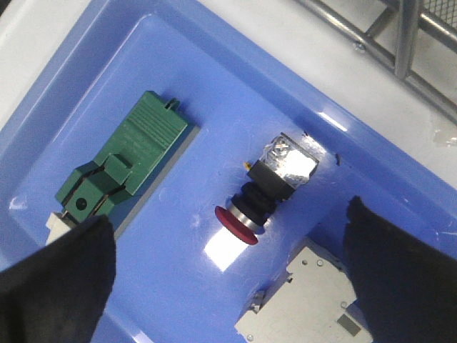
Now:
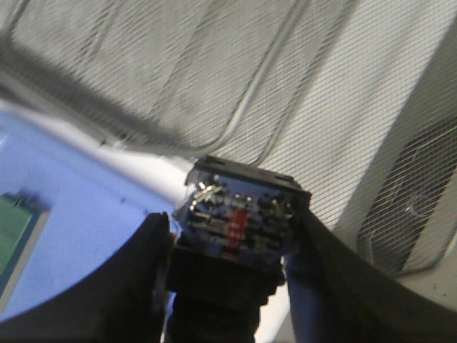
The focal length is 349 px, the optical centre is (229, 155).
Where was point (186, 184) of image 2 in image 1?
moved
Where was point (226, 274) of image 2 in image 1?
moved
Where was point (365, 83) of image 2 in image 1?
out of view
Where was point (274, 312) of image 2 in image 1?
out of view
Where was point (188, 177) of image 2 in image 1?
moved
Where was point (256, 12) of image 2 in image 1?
out of view
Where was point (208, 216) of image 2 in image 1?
moved
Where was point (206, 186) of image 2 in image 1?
moved
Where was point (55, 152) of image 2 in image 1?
[234, 43]
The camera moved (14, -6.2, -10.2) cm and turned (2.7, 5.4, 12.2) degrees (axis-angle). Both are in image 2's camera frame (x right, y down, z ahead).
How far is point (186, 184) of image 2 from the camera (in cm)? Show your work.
Same point in image 1: it moved, so can't triangulate
Depth ~ 10.9 cm
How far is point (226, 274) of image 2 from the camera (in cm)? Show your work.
Same point in image 1: it moved, so can't triangulate
Depth ~ 10.5 cm
